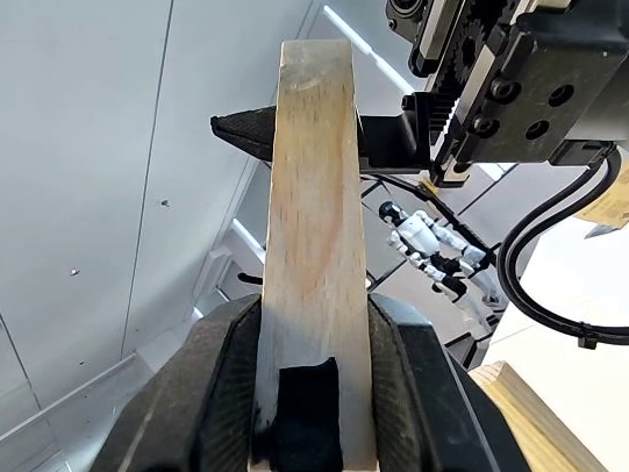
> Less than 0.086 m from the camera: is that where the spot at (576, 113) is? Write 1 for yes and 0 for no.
0
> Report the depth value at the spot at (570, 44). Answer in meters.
Approx. 0.091 m
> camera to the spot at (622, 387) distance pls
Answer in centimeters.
Approx. 41.0 cm
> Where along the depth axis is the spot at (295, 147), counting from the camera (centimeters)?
Approx. 11.2 cm
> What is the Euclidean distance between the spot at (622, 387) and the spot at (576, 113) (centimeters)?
Approx. 48.0 cm
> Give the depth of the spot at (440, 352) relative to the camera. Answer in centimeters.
Approx. 6.3 cm
